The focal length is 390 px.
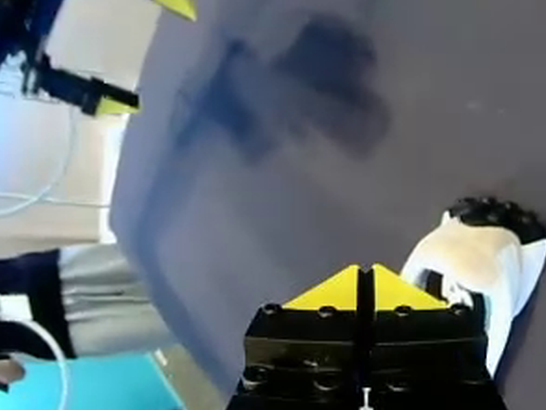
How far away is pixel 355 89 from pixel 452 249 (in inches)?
8.88

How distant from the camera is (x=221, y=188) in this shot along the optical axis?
0.551 meters

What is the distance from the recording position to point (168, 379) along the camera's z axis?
8.097ft

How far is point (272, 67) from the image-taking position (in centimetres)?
47.1

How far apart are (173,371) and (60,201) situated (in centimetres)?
126.2

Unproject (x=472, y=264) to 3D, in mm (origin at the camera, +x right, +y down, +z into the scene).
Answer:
(111, 38, 201)

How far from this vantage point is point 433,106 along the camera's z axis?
0.317 meters

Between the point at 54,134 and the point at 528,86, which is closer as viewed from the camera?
the point at 528,86

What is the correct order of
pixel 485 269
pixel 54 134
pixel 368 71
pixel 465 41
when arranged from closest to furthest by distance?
pixel 485 269 < pixel 465 41 < pixel 368 71 < pixel 54 134

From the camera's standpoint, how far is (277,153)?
0.465 metres

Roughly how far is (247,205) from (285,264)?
95mm

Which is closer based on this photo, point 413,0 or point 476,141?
point 476,141

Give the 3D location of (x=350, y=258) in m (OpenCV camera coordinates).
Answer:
(0.077, 0.056, 0.394)

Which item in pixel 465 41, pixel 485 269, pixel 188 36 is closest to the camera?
pixel 485 269

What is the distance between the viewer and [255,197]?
499mm

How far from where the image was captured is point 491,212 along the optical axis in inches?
9.99

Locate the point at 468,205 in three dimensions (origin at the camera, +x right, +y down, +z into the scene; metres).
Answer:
(0.155, 0.004, 0.287)

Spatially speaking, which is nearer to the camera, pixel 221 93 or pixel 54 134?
pixel 221 93

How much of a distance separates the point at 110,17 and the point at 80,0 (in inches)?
7.24

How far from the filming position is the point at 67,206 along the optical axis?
79.65 inches

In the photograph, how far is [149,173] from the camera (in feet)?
2.408

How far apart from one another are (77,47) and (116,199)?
118.8 centimetres

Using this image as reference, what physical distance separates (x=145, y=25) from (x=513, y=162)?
74.74 inches
